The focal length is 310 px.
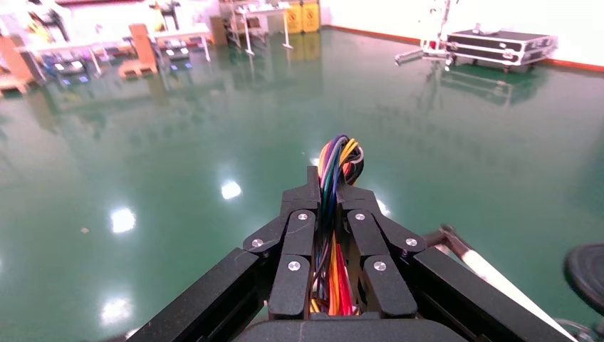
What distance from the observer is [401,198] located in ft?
6.772

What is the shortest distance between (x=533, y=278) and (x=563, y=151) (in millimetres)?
1514

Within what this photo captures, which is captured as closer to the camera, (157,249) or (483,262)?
(483,262)

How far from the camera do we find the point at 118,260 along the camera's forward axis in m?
1.736

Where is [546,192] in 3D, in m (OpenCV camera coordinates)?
(1.595, 0.115, 2.023)

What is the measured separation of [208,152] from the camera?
8.915 ft

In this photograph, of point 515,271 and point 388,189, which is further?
point 388,189

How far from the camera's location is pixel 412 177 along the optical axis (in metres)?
2.243

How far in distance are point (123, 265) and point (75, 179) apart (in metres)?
1.222

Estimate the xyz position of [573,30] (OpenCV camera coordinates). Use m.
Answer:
(3.410, -1.821, 3.909)

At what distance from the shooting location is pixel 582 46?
3.923m

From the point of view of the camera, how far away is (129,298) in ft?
5.008

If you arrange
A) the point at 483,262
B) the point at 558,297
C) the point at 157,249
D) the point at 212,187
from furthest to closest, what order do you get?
1. the point at 212,187
2. the point at 157,249
3. the point at 558,297
4. the point at 483,262

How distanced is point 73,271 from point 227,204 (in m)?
0.920

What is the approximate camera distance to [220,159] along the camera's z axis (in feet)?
8.573

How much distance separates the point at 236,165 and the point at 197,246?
2.920 feet

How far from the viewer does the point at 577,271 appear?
3.018 feet

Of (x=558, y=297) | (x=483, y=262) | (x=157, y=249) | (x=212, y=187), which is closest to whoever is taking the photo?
(x=483, y=262)

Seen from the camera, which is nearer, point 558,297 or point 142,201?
point 558,297

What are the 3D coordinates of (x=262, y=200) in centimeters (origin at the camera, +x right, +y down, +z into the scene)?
(-28.6, 17.8, 212.9)

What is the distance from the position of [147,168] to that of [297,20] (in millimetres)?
5258

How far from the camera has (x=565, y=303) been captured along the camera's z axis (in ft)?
4.489

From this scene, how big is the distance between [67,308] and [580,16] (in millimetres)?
5695
